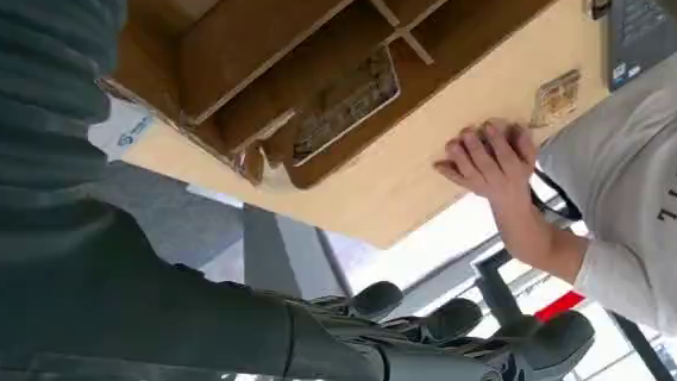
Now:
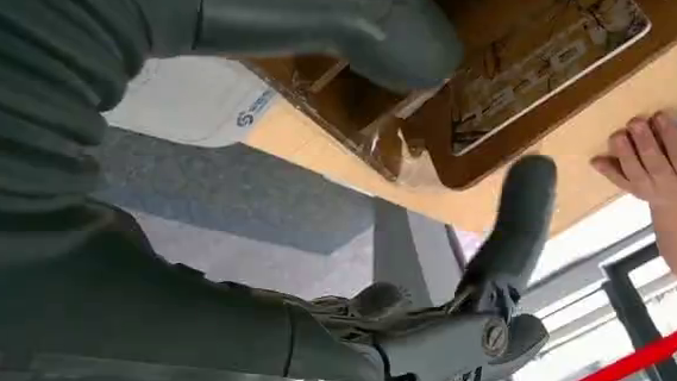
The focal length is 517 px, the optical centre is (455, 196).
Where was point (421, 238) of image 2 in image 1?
[291, 243]
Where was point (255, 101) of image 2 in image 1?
[135, 125]
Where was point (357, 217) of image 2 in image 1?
[225, 231]
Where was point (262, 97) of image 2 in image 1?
[142, 121]
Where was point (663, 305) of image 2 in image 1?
[531, 297]
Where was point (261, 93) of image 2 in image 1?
[141, 118]
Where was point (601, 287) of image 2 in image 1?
[474, 283]
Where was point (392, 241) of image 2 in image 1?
[263, 250]
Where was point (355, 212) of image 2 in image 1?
[223, 226]
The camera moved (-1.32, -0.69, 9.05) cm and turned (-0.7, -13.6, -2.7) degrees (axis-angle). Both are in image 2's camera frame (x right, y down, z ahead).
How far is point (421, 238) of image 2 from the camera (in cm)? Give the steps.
Match in image 1: (291, 243)
Lens distortion: small
Without the rotation = (291, 243) rotated by (0.7, 13.6, 2.7) degrees = (417, 230)
Shift in y = 230 - 238 = -8 px, too small to triangulate
Depth by eye ~ 143.2 cm
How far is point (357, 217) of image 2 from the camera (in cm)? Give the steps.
Match in image 1: (225, 231)
Lens distortion: small
Without the rotation = (225, 231) rotated by (0.7, 13.6, 2.7) degrees = (359, 215)
Shift in x = 359 - 357 = 2 px, too small to triangulate
Depth by eye ~ 191.7 cm
